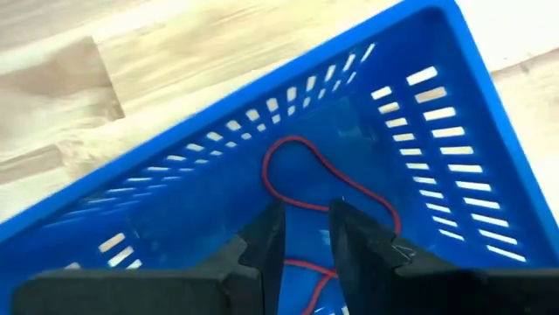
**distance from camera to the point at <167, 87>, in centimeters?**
Around 12.8 cm.

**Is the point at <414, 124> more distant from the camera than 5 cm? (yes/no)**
yes

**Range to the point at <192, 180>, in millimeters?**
Roughly 127 mm from the viewpoint.

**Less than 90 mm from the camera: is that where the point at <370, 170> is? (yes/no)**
no

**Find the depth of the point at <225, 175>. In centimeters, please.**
It's 12.9 cm away.

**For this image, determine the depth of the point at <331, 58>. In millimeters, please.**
Approximately 75 mm.

